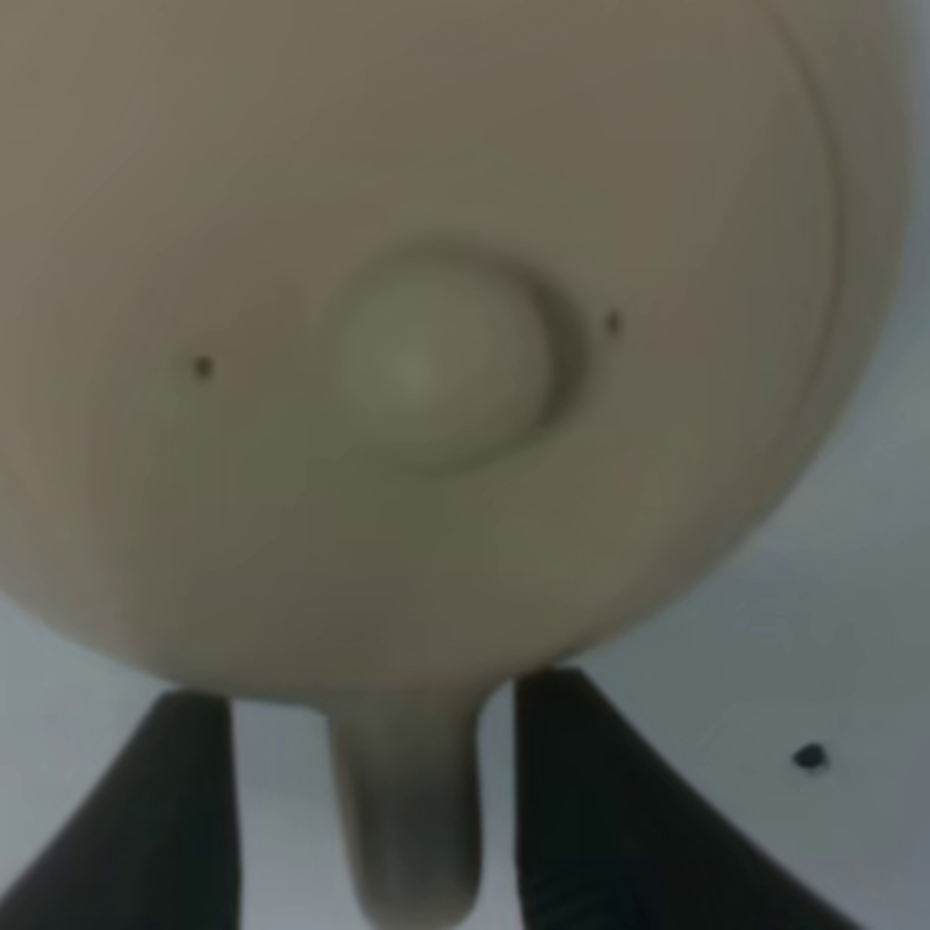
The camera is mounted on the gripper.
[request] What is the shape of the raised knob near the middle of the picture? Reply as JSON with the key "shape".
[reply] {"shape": "round"}
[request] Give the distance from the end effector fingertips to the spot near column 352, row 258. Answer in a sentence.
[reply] Distance is 4.4 cm.
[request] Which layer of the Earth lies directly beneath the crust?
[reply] The mantle lies directly beneath the Earth's crust.
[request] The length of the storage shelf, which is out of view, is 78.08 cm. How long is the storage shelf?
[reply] The storage shelf is 78.08 cm long.
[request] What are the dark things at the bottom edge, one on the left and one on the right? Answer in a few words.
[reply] Black gripper fingers
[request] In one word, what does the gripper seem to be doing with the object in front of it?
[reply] Grasping
